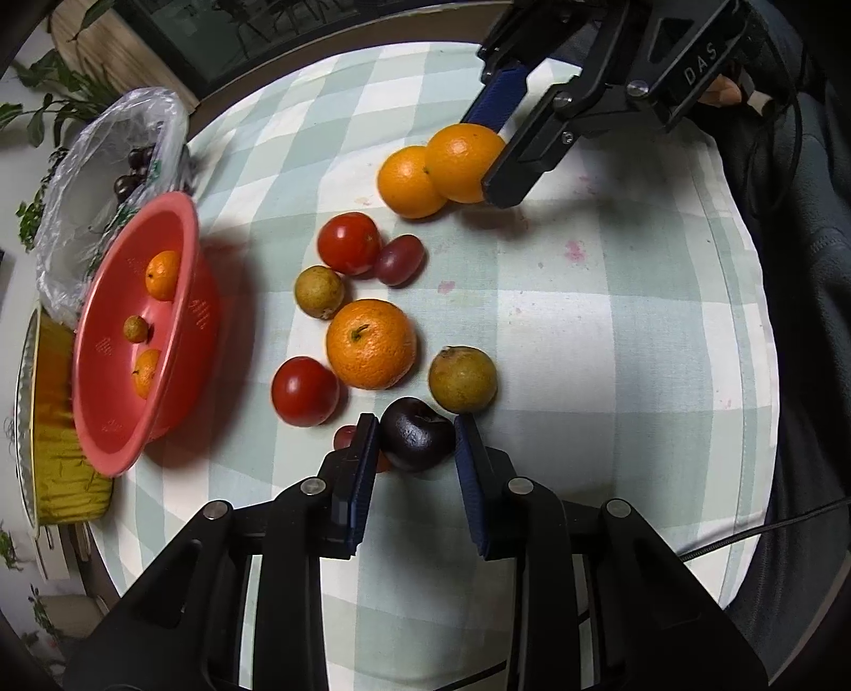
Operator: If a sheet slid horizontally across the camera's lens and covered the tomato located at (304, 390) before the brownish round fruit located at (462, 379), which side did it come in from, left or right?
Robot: left
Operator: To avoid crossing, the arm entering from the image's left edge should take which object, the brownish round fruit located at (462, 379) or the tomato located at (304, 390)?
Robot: the tomato
